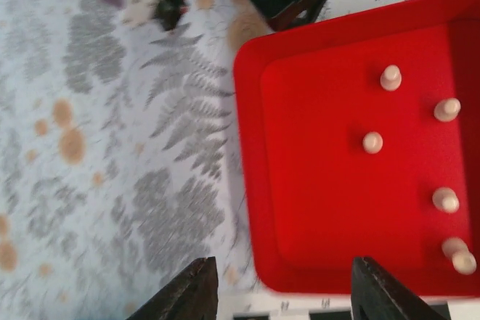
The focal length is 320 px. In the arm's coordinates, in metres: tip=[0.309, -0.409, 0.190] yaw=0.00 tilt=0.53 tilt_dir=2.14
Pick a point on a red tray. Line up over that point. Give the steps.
Red tray: pixel (340, 206)
Where the gripper would land: (348, 202)
Gap right in the picture ≈ -0.006 m
Gap up in the picture ≈ -0.004 m
Picture right, in the arm's axes = (cos(yaw), sin(yaw)) = (cos(0.00), sin(0.00)) = (1.000, 0.000)
Picture up, in the arm's axes = (-sin(yaw), cos(yaw)) = (0.000, 1.000)
Move = gap right × picture right + gap up × picture up = -0.006 × (1.000, 0.000) + (-0.004) × (0.000, 1.000) = (-0.006, -0.004) m
Target = tip + move = (0.309, -0.409) + (-0.006, -0.004) = (0.303, -0.413) m
Distance to move = √((-0.006)² + (-0.004)²) = 0.007 m
Lined up to begin with (within 0.02 m)? 0.007 < 0.02, so yes
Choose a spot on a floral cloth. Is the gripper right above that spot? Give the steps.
Floral cloth: pixel (105, 95)
Where the gripper would land: (348, 202)
Gap right in the picture ≈ -0.256 m
Gap up in the picture ≈ 0.109 m
Picture right, in the arm's axes = (cos(yaw), sin(yaw)) = (cos(0.00), sin(0.00)) = (1.000, 0.000)
Picture up, in the arm's axes = (-sin(yaw), cos(yaw)) = (0.000, 1.000)
Move = gap right × picture right + gap up × picture up = -0.256 × (1.000, 0.000) + 0.109 × (0.000, 1.000) = (-0.256, 0.109) m
Target = tip + move = (0.309, -0.409) + (-0.256, 0.109) = (0.053, -0.300) m
Distance to move = √((-0.256)² + 0.109²) = 0.278 m
Lined up (within 0.02 m)? 0.278 ≥ 0.02, so no
